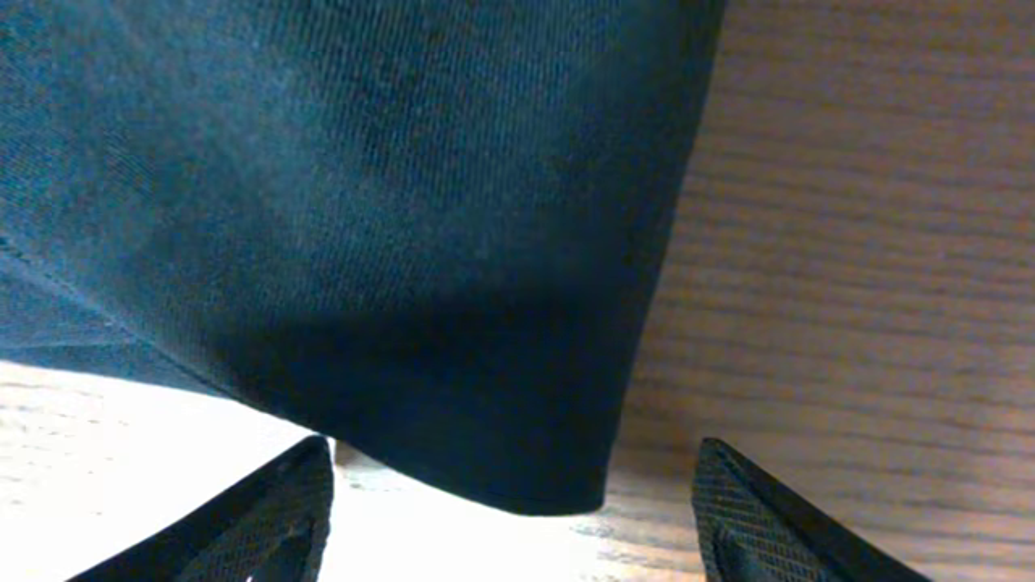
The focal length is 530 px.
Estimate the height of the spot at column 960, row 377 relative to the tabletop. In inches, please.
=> 0.0 inches
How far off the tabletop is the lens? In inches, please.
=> 3.7 inches
